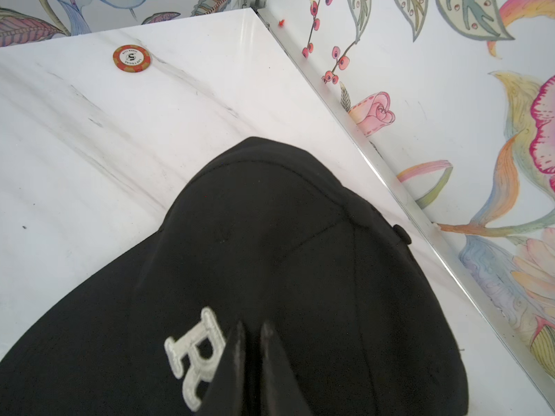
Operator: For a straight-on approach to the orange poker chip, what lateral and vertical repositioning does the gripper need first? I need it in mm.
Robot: left by 144, up by 107
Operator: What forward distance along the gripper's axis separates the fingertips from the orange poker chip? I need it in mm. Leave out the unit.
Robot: 254
